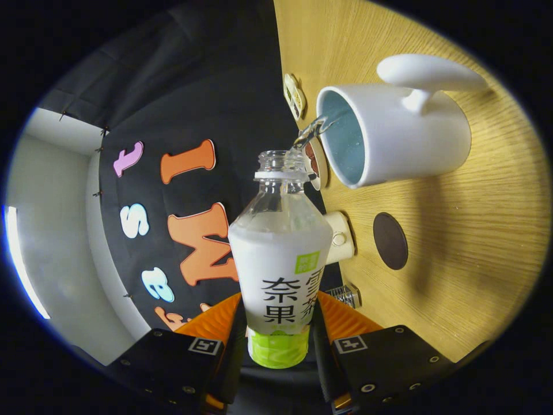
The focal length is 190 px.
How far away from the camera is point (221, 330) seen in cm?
8.0

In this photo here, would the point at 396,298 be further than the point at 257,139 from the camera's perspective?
No

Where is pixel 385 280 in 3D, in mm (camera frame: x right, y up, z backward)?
(182, -139, -256)

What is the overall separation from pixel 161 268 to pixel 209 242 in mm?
361

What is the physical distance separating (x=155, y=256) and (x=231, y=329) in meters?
0.932

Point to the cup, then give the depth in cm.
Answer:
(396, 136), 6.4 cm

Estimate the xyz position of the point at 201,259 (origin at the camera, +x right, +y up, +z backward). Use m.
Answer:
(-0.316, -0.249, -0.726)

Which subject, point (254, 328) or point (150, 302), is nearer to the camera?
point (254, 328)

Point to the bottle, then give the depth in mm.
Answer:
[280,259], 81 mm

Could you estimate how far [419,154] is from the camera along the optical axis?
6.8cm

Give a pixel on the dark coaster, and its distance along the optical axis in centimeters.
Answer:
[390, 240], 22.6 centimeters

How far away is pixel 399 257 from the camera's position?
20.4cm

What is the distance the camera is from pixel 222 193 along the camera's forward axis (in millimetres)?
731

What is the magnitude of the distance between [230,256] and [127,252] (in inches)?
28.25

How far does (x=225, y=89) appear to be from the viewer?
30.47 inches

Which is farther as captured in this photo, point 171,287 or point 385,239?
point 171,287

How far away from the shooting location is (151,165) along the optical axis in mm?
802

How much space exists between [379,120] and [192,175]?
0.812 meters

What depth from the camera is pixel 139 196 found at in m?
0.807

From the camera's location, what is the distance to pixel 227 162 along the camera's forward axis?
73.7 cm

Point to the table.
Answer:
[481,230]
